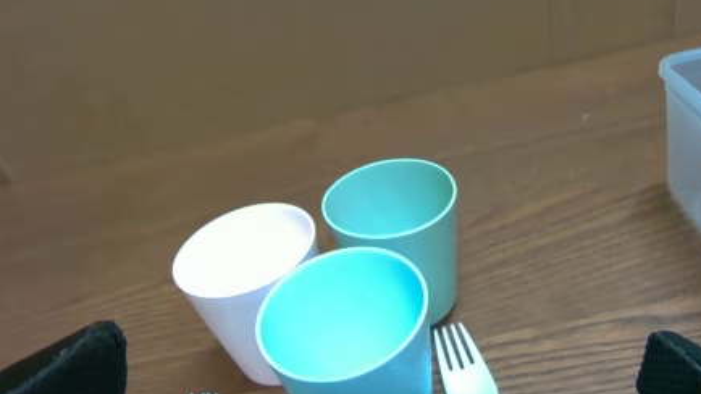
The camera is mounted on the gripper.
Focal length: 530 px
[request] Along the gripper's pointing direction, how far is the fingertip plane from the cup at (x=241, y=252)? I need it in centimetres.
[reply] Roughly 17.8cm.
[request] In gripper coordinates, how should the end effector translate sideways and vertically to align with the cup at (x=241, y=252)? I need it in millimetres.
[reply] The gripper should go 84mm to the left and 107mm down.
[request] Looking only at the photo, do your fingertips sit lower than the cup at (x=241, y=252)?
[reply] Yes.
